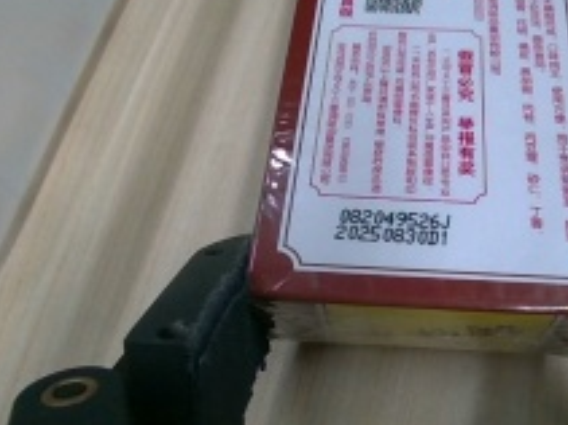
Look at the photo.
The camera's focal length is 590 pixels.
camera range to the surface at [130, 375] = 6.8 cm
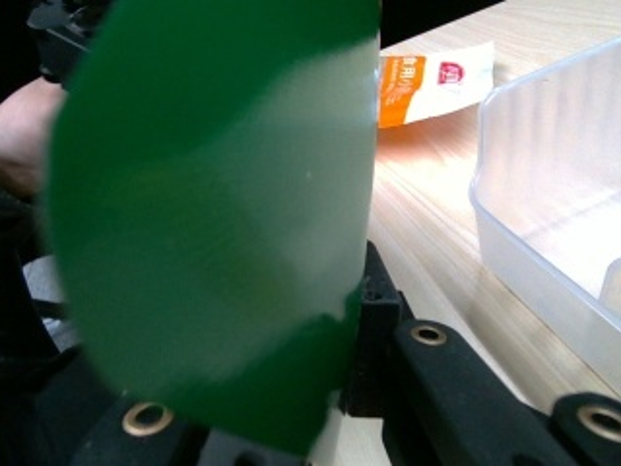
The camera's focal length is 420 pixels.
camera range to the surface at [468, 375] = 6.4 cm
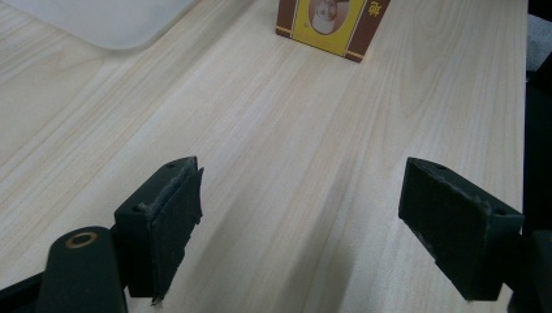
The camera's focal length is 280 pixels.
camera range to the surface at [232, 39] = 17.8 cm
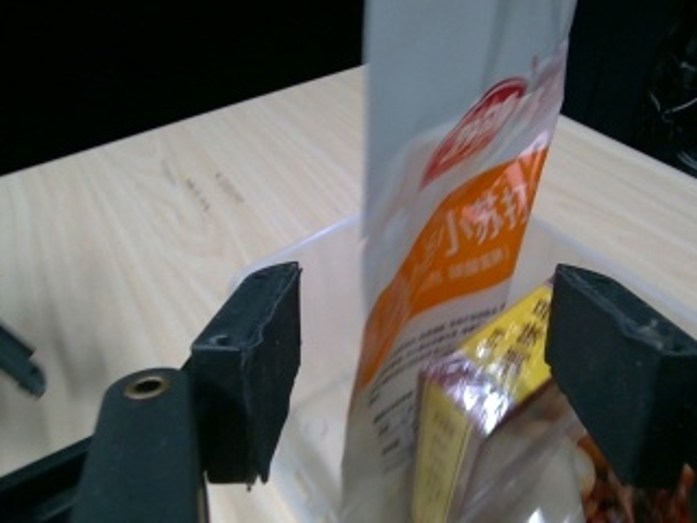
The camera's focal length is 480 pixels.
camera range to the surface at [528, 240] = 21.1 cm
